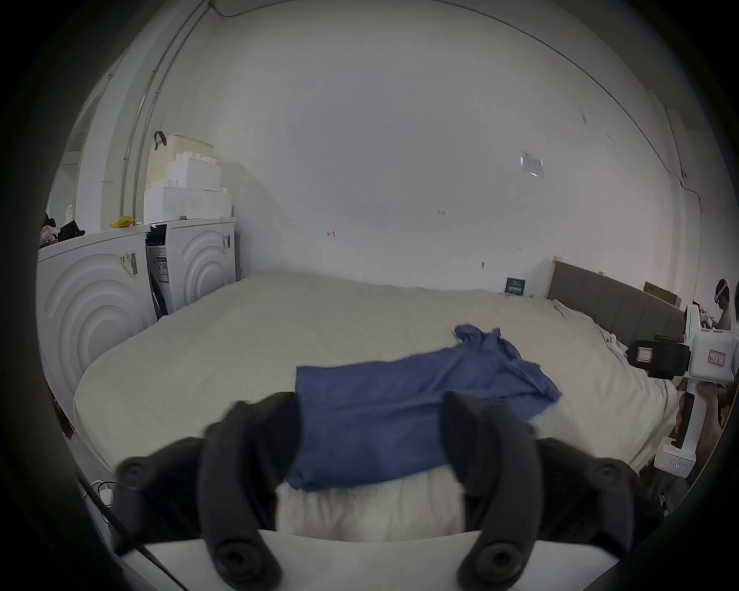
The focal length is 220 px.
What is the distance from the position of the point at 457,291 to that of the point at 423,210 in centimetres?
52.7

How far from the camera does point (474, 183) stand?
1151mm

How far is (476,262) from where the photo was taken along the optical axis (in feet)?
4.275

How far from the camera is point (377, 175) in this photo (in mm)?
1155

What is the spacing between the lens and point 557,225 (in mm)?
1198

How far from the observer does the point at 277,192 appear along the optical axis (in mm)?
1177

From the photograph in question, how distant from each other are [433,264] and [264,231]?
3.577 feet

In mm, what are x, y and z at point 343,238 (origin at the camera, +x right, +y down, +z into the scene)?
(-156, -343, 1267)

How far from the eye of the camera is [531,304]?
1092 millimetres

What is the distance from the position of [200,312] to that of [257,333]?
28.4 cm

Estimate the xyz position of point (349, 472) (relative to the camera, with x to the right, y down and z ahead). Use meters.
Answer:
(-0.029, 0.247, 0.240)

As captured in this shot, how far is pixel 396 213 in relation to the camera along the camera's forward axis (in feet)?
4.009

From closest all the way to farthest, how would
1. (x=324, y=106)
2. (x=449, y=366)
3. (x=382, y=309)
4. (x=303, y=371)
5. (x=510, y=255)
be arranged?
1. (x=303, y=371)
2. (x=449, y=366)
3. (x=382, y=309)
4. (x=324, y=106)
5. (x=510, y=255)

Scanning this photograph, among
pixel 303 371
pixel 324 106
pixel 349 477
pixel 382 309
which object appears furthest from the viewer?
pixel 324 106

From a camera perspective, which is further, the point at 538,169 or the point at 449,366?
the point at 538,169

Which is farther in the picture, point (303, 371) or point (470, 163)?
point (470, 163)

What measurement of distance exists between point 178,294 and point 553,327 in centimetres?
170.2

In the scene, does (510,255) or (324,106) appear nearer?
(324,106)

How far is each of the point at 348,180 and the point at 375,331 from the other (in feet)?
3.081

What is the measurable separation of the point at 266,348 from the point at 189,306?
44.2 cm

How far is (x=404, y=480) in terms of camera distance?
0.239m

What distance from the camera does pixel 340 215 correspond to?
1.227 meters

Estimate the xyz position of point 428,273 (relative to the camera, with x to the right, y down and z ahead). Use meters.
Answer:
(0.362, -0.140, 1.326)
